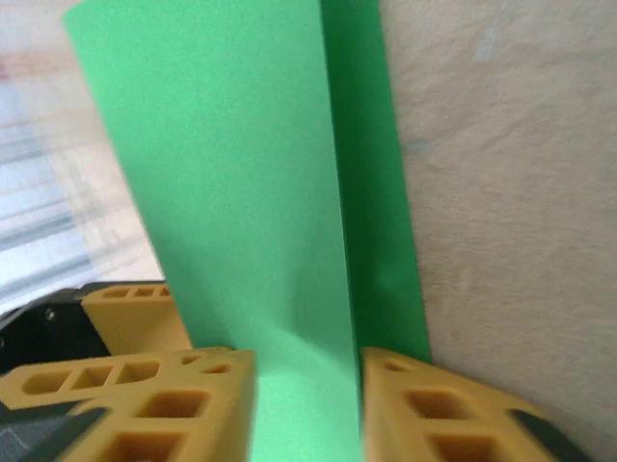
The paper seen at column 240, row 192 is how far from the camera? -> 90 millimetres
Which way is the paper seen at column 240, row 192 from the fingertips, left or right, and how far? -> left by 16 millimetres
